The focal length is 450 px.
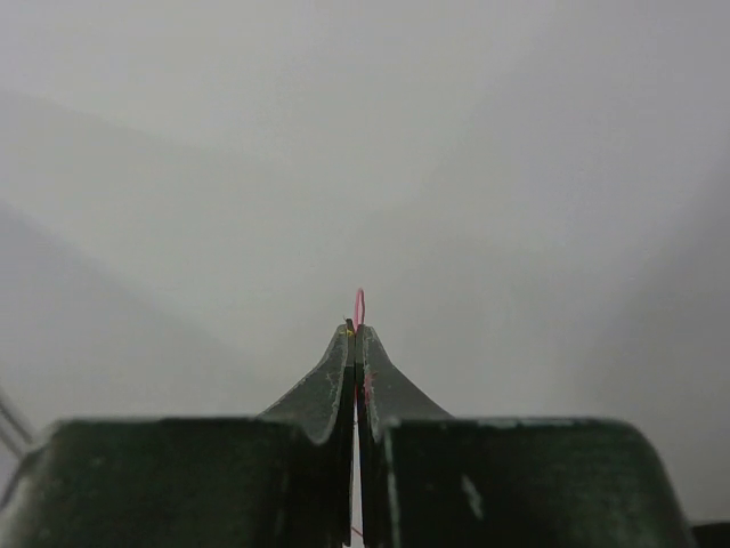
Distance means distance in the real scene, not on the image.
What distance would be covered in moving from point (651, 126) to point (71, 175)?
21.81 inches

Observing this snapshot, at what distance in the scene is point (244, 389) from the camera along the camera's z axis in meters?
0.567

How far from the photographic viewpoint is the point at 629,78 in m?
0.348

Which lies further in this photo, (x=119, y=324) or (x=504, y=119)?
(x=119, y=324)

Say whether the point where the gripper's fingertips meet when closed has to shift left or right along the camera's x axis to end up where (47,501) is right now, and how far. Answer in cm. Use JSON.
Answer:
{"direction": "left", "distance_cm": 2.0}

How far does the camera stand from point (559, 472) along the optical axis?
0.031 m

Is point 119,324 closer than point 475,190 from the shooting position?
No

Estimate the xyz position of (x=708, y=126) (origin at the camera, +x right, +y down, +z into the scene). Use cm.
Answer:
(27.6, -11.9, 35.2)

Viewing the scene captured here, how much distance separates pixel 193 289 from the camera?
509 millimetres

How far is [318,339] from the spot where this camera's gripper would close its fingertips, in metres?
0.370

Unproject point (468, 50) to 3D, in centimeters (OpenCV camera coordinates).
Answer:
(8.5, -18.1, 35.8)

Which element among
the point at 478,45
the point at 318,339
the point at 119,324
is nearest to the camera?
the point at 478,45

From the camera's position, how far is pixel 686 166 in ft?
1.202

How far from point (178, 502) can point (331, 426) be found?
0.043m

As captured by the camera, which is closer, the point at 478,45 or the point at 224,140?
the point at 478,45

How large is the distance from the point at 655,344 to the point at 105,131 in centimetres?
58.8

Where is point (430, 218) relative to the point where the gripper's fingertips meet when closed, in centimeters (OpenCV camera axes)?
(6.6, -7.4, 27.6)

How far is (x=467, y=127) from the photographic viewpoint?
38.3 centimetres

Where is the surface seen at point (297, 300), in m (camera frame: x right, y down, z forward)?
(-0.072, 0.029, 0.493)

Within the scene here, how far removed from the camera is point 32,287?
1.799ft

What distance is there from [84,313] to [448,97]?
0.498 m

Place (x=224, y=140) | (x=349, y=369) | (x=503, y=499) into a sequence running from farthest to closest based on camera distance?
(x=224, y=140) → (x=349, y=369) → (x=503, y=499)

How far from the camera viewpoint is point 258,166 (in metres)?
0.429

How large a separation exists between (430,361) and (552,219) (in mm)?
199

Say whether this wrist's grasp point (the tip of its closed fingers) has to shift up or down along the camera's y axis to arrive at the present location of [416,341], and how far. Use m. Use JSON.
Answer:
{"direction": "down", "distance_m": 0.053}

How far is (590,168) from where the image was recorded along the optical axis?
14.98 inches

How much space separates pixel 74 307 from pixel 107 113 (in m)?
0.258
